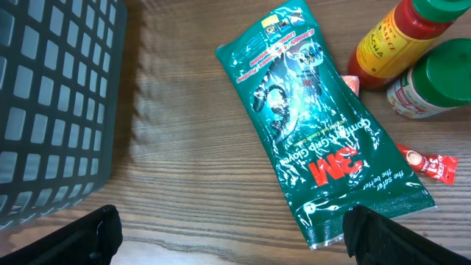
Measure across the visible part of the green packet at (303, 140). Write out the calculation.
Physical size ≈ 12.6 cm
Edges: (271, 162), (361, 104)
Size in the image = √((361 - 271)² + (162 - 104)²) = 107 px
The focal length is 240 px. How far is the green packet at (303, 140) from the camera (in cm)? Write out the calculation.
Depth = focal length · physical size / size in the image = 240 · 12.6 / 107 = 28.3 cm
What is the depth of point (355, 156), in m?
0.266
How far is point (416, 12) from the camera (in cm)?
19.2
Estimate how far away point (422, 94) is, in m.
0.250
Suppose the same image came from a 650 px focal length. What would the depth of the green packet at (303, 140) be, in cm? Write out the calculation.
Depth = focal length · physical size / size in the image = 650 · 12.6 / 107 = 76.5 cm
